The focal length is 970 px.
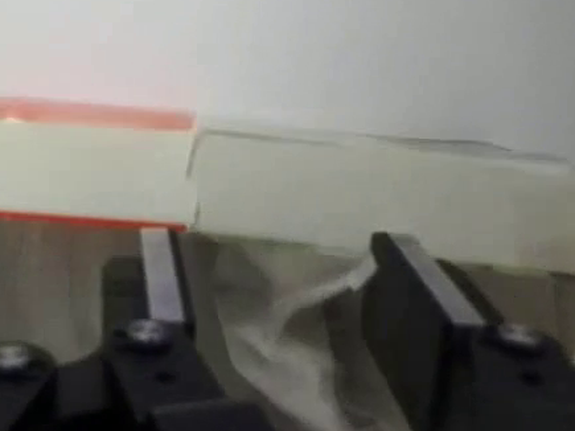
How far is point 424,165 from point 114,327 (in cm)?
7.0

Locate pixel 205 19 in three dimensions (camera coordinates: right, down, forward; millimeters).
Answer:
(-26, -61, 300)

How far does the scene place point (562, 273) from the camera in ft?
0.61

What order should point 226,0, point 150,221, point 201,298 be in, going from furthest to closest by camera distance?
point 226,0, point 201,298, point 150,221

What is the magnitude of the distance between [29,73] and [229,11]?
0.07 m

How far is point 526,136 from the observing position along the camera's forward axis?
1.027 ft

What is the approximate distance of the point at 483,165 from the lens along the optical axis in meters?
0.18

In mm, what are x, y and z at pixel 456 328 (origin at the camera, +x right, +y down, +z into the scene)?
(23, 16, 141)

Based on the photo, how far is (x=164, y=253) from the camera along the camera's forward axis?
15.8 centimetres

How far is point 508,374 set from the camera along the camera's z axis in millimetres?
129

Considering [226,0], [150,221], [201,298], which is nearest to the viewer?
[150,221]

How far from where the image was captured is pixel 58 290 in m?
0.23

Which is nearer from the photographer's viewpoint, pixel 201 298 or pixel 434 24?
pixel 201 298

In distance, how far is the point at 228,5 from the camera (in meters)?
0.30

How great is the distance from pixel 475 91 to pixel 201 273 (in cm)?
11.4

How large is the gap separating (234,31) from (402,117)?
0.06 metres

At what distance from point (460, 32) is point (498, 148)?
1.47 inches

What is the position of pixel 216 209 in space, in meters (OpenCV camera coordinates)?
(-0.014, -0.001, 0.182)

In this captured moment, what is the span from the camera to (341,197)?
18.4 centimetres

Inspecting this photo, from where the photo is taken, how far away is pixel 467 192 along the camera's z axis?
0.18 meters

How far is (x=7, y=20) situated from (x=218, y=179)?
147 millimetres

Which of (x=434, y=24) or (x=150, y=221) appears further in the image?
(x=434, y=24)
